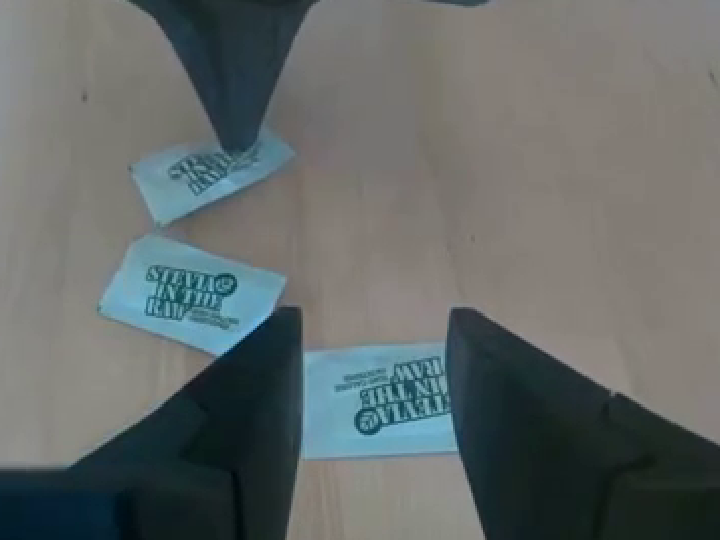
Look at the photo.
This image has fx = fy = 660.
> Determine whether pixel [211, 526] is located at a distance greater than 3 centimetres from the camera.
Yes.
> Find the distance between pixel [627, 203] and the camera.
Approximately 23.8 centimetres.
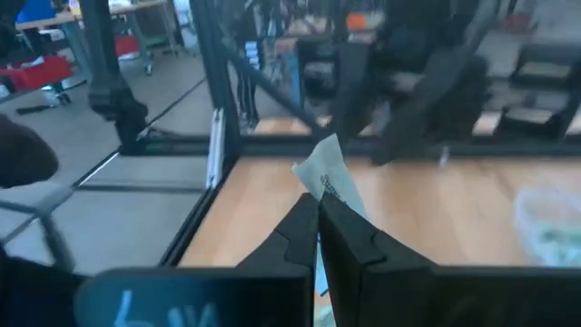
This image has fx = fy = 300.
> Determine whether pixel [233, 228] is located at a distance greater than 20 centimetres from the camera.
Yes.
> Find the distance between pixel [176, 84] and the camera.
Approximately 410.3 centimetres.
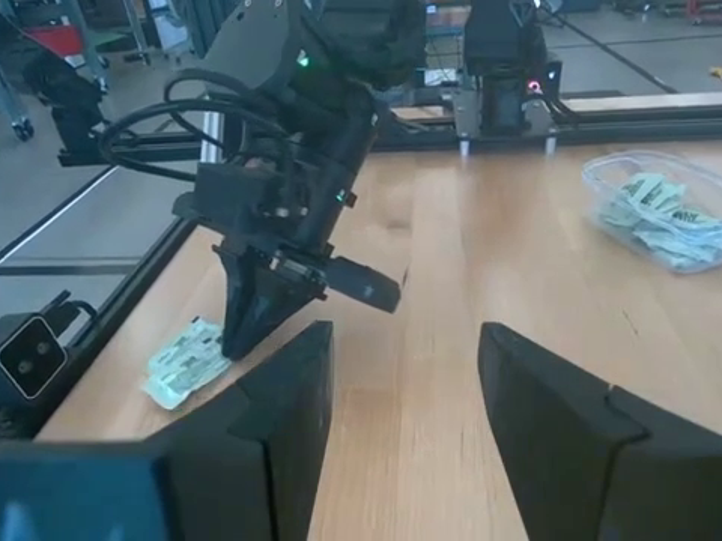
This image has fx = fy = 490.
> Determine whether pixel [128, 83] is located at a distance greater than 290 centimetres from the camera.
Yes.
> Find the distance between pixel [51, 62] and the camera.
Approximately 65.4 centimetres.
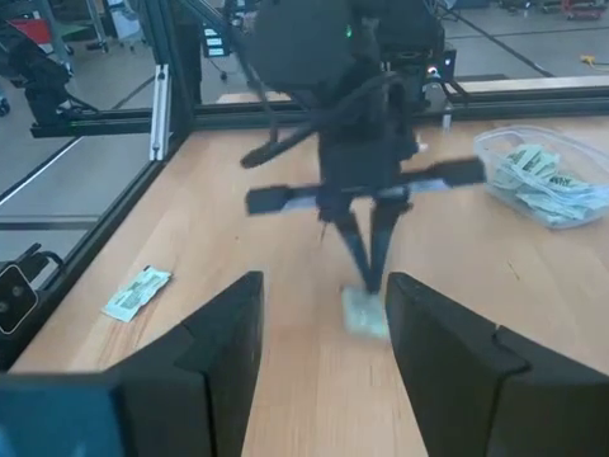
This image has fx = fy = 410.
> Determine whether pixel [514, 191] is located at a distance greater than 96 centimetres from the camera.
No.
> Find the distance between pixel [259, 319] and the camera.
Approximately 9.1 centimetres.
